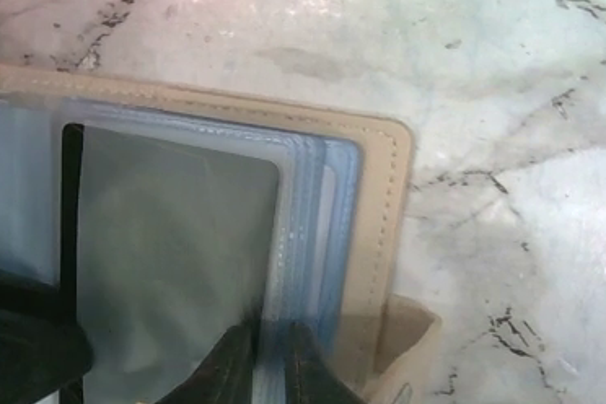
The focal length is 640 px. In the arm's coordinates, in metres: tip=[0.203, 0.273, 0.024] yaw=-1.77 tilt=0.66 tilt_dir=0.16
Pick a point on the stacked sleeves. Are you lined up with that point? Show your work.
Stacked sleeves: pixel (321, 248)
Spot straight below the gripper: (285, 322)
Error right in the picture ~ 0.012 m
Error up in the picture ~ 0.022 m
Picture right, in the arm's axes = (cos(yaw), sin(yaw)) = (cos(-1.77), sin(-1.77)) = (-0.198, -0.980)
Picture up, in the arm's axes = (-sin(yaw), cos(yaw)) = (0.980, -0.198)
Move = error right * picture right + error up * picture up = 0.012 * (-0.198, -0.980) + 0.022 * (0.980, -0.198) = (0.019, -0.016) m
New position = tip + move = (0.203, 0.273) + (0.019, -0.016) = (0.222, 0.257) m
Distance to move = sqrt(0.019**2 + (-0.016)**2) = 0.025 m
Lined up (within 0.02 m)? 0.025 >= 0.02, so no
